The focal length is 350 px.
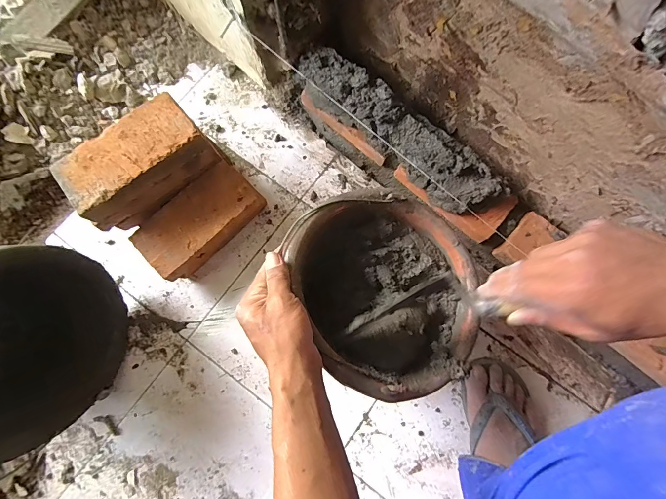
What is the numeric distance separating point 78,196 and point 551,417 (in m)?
0.761

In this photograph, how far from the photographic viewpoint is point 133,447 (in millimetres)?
529

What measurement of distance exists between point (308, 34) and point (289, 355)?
1.659ft

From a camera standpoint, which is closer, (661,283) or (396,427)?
(661,283)

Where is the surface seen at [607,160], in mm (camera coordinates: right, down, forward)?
(344, -111, 436)

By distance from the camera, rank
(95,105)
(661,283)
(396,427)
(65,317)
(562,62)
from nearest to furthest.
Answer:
1. (661,283)
2. (562,62)
3. (65,317)
4. (396,427)
5. (95,105)

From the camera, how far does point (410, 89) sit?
1.910 feet

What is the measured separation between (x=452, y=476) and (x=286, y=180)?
549 mm

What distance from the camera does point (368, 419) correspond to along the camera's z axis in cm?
54.7

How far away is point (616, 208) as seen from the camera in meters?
0.474

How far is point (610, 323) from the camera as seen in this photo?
0.260 meters

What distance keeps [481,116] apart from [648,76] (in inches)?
8.41

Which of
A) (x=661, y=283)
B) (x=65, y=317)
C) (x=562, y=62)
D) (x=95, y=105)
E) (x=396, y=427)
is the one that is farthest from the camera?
(x=95, y=105)

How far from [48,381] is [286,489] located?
372 millimetres

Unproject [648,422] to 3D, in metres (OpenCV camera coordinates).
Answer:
(0.182, 0.100, 0.201)

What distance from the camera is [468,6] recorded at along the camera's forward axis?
41.0cm

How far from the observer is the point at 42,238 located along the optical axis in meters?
0.602

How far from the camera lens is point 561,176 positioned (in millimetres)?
504

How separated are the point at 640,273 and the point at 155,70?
773mm

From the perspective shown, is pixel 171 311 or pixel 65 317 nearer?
pixel 65 317

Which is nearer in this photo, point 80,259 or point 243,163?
point 80,259

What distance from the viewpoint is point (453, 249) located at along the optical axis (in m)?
0.471

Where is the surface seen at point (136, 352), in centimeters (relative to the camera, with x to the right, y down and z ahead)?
(-31.4, 16.5, 55.6)
